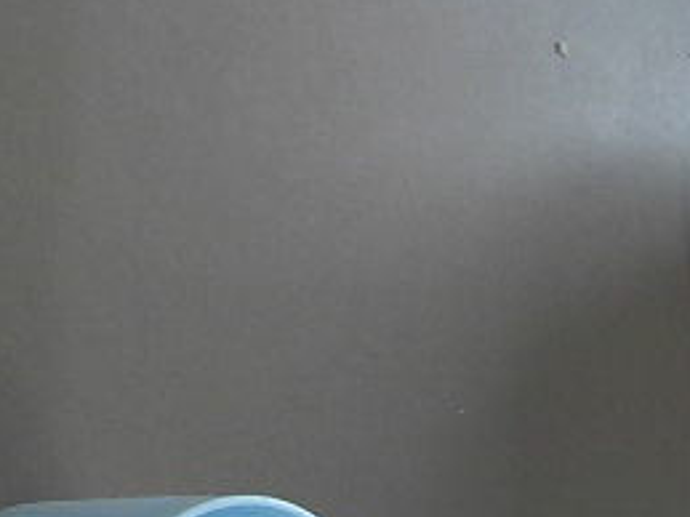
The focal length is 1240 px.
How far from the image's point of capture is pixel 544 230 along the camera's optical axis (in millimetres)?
427

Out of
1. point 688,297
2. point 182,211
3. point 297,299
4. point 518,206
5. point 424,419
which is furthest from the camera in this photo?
point 688,297

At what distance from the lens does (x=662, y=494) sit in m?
0.464

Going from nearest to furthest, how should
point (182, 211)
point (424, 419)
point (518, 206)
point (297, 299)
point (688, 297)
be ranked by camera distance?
point (182, 211) → point (297, 299) → point (424, 419) → point (518, 206) → point (688, 297)

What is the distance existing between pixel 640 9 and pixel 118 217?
250 millimetres

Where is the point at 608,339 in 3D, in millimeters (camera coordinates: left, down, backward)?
(-92, 28, -447)

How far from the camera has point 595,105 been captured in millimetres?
451

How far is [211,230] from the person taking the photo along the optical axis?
0.331m

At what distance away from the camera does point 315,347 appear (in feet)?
1.163

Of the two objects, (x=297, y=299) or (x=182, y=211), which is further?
(x=297, y=299)

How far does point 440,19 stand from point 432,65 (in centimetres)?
1.6

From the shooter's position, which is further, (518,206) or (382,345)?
(518,206)

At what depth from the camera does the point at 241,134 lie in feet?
1.114

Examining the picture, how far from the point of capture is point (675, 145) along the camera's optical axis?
48.4 centimetres

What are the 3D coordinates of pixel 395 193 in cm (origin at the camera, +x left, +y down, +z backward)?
(-1.5, -2.0, -38.0)

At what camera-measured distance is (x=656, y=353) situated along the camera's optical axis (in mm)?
467

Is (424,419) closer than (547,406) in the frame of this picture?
Yes

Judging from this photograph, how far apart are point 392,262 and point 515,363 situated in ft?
0.207

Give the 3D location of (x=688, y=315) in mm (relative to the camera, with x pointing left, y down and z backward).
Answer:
(-128, 21, -482)

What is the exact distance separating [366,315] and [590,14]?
15.8cm

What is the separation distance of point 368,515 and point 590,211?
0.471 ft

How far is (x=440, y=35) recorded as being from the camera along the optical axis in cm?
39.7

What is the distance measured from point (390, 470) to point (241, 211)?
9.1 centimetres
